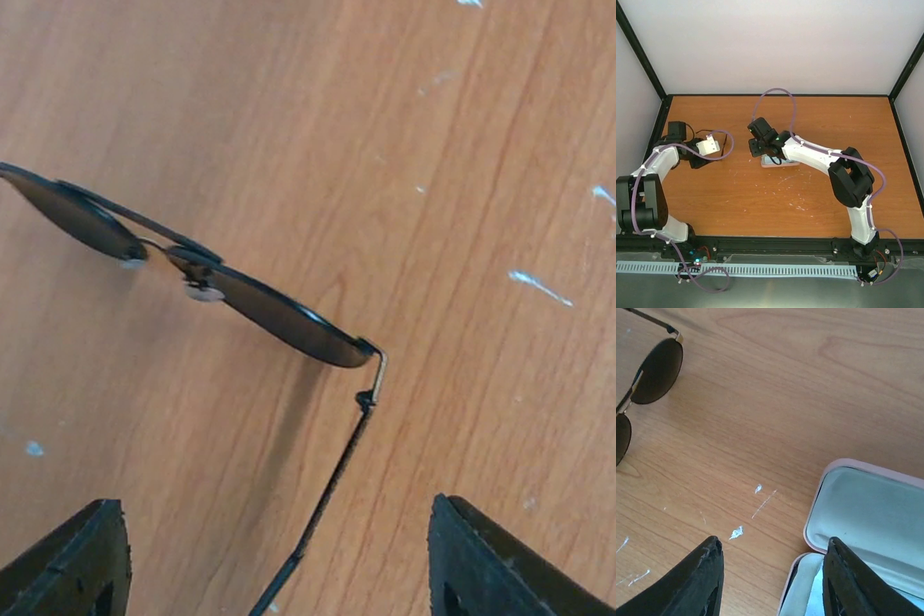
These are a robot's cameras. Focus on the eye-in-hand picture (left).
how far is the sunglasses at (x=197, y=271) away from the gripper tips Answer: 2.8 inches
